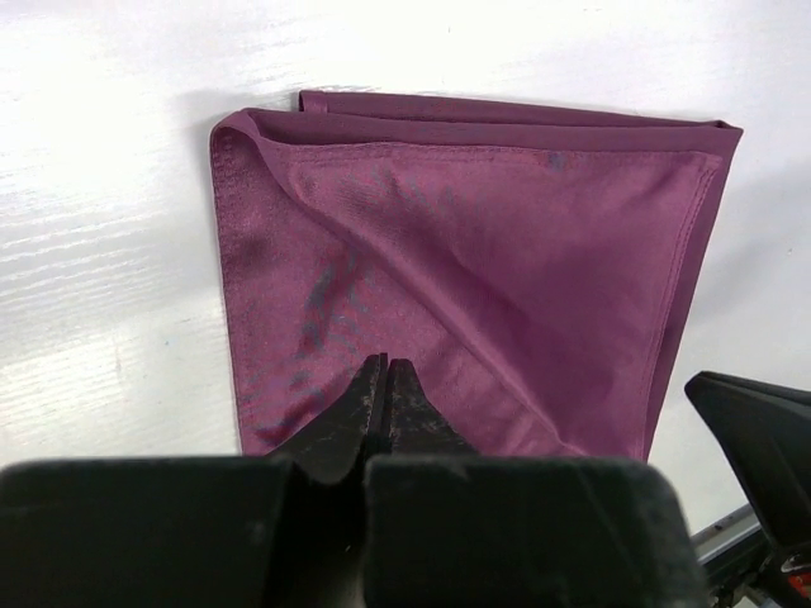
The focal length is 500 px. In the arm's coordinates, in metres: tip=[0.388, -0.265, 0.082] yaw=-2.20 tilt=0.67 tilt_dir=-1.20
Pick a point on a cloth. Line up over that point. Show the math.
Cloth: pixel (511, 247)
Where the gripper would land: (333, 302)
Offset right in the image ≈ 0.085 m
Offset up in the image ≈ 0.016 m
Image right, in the arm's axes = (cos(yaw), sin(yaw)) = (cos(-2.20), sin(-2.20)) = (-0.589, -0.808)
Image up, in the arm's axes = (-sin(yaw), cos(yaw)) = (0.808, -0.589)
Move = offset right × image right + offset up × image up = 0.085 × (-0.589, -0.808) + 0.016 × (0.808, -0.589) = (-0.037, -0.078) m
New position = tip + move = (0.388, -0.265) + (-0.037, -0.078) = (0.351, -0.343) m
Distance to move = √((-0.037)² + (-0.078)²) = 0.086 m
Lined up before moving (within 0.02 m)? 0.086 ≥ 0.02, so no
